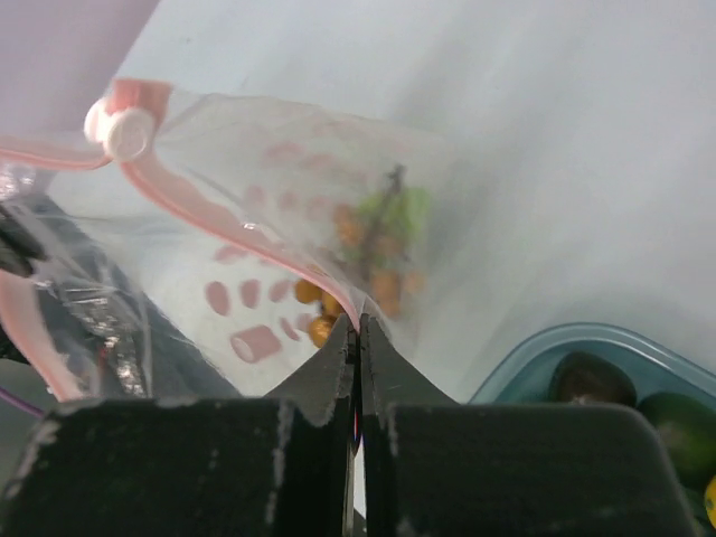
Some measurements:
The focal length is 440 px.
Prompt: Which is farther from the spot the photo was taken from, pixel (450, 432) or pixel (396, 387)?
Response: pixel (396, 387)

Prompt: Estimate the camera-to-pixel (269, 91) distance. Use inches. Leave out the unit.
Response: 22.3

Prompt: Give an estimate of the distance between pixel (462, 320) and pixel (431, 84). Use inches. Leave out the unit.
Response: 10.5

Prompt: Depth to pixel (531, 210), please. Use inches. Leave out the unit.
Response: 16.9

